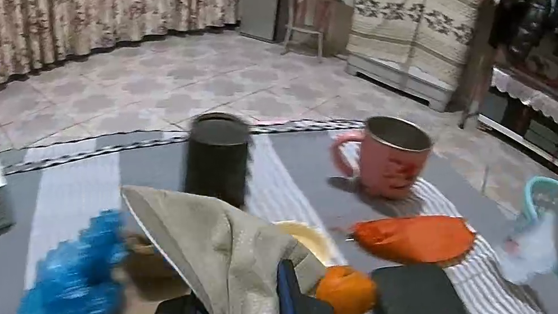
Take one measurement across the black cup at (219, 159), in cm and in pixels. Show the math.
True size ≈ 5.3 cm
Edge pixels: (186, 157), (247, 161)
Apparent size = sqrt((247 - 186)^2 + (161 - 157)^2) = 61 px
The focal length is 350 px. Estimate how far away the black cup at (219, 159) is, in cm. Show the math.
Depth = focal length * true size / apparent size = 350 * 5.3 / 61 = 30.4 cm
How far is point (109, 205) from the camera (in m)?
0.310
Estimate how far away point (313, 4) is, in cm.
238.1
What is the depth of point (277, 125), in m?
0.452
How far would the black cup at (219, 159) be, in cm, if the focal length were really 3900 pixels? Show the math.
Depth = focal length * true size / apparent size = 3900 * 5.3 / 61 = 338.9 cm
